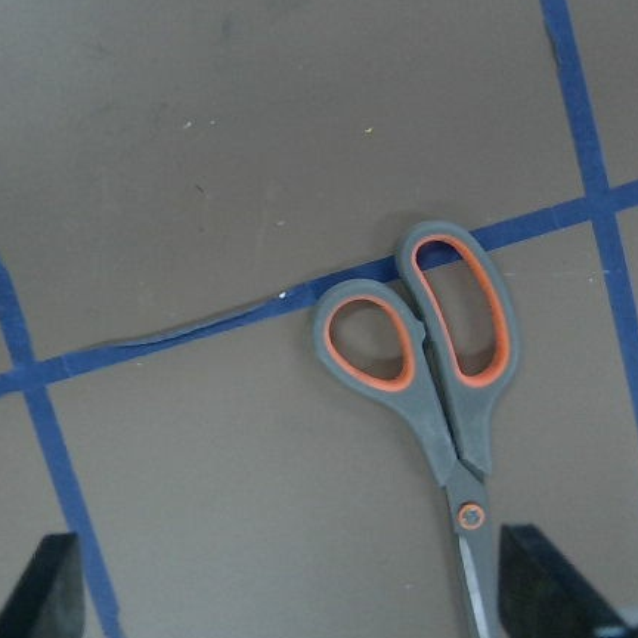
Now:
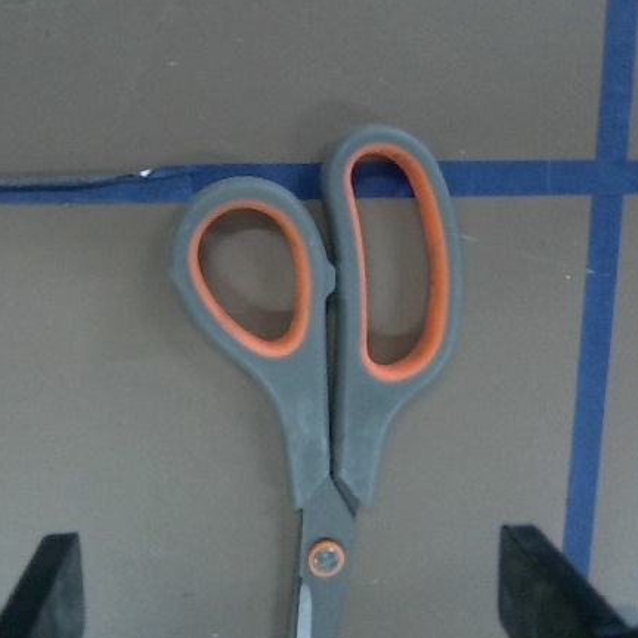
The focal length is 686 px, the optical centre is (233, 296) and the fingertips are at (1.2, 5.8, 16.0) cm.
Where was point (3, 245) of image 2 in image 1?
[207, 365]
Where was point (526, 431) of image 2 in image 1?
[593, 394]
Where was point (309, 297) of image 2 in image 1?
[410, 346]
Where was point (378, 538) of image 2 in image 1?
[504, 493]
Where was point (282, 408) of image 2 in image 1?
[413, 422]
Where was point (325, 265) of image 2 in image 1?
[415, 322]
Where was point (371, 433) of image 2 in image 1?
[478, 424]
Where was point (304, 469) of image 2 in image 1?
[438, 459]
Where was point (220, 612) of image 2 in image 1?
[407, 569]
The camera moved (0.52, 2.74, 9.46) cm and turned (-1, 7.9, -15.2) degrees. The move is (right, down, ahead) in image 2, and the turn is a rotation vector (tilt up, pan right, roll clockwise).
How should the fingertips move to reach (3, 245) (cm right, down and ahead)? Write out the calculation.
Match in image 1: (207, 365)
Lens distortion: small
Without the rotation = (207, 365) rotated by (1, -7.9, 15.2) degrees = (96, 332)
Disparity in x = 96 - 3 = 93 px
Pixels from centre = 96 - 233 = -137 px
Depth = (focal length · move right - pixels from centre · move ahead) / disparity = (686 · 0.52 - (-137) · 9.46) / 93 = (356.72 - (-1296.02)) / 93 = 1652.74 / 93 = 17.8 cm
Right of the camera = (x - centre x) · depth / focal length = (3 - 233) · 17.8 / 686 = -6.0 cm
Down from the camera = (y - centre y) · depth / focal length = (245 - 296) · 17.8 / 686 = -1.3 cm
Offset = (right, down, depth) - fingertips = (-6.0, -1.3, 17.8) - (1.2, 5.8, 16.0) = (-7.2, -7.1, 1.8) cm
Would closing now pinch that exact spot? no
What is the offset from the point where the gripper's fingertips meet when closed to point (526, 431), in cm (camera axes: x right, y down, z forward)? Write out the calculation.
Match in image 1: (593, 394)
Lens distortion: small
Without the rotation = (593, 394) rotated by (1, -7.9, 15.2) degrees = (446, 450)
Disparity in x = 446 - 526 = -80 px
Pixels from centre = 446 - 233 = 213 px
Depth = (focal length · move right - pixels from centre · move ahead) / disparity = (686 · 0.52 - 213 · 9.46) / (-80) = (356.72 - 2014.98) / (-80) = -1658.26 / (-80) = 20.7 cm
Right of the camera = (x - centre x) · depth / focal length = (526 - 233) · 20.7 / 686 = 8.8 cm
Down from the camera = (y - centre y) · depth / focal length = (431 - 296) · 20.7 / 686 = 4.1 cm
Offset = (right, down, depth) - fingertips = (8.8, 4.1, 20.7) - (1.2, 5.8, 16.0) = (7.6, -1.7, 4.7) cm
Would closing now pinch that exact spot? no
